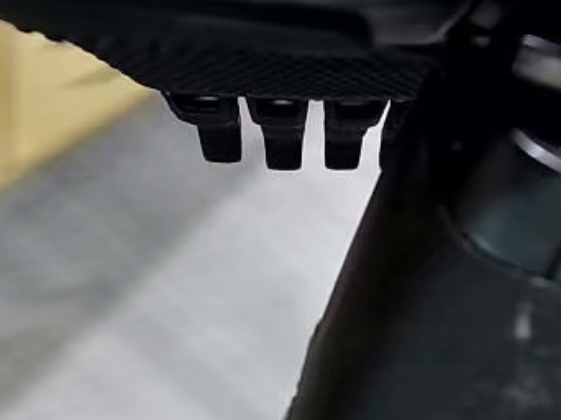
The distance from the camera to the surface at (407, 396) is 63 millimetres.
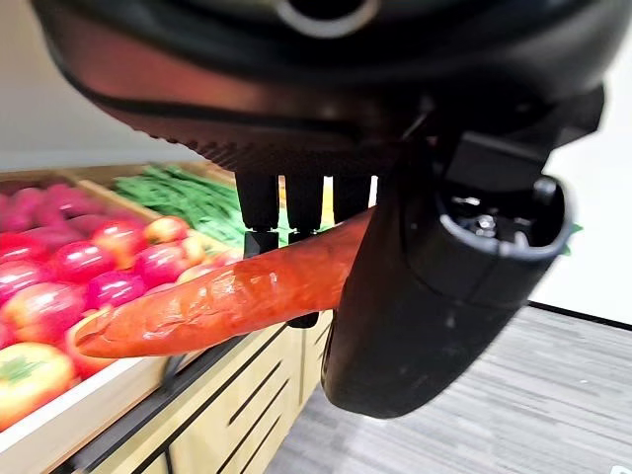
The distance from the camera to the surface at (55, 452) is 234 millimetres.
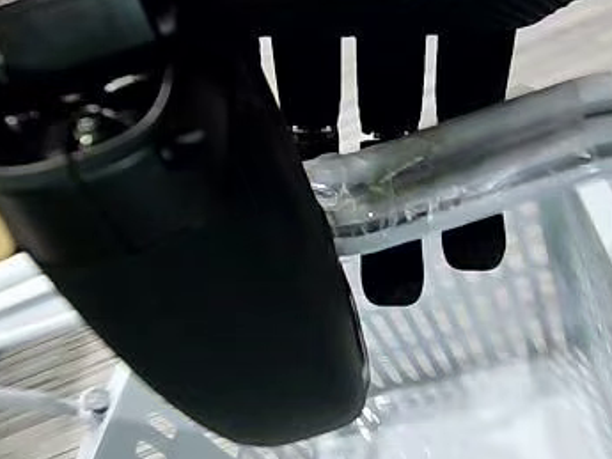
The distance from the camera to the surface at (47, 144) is 57 millimetres.
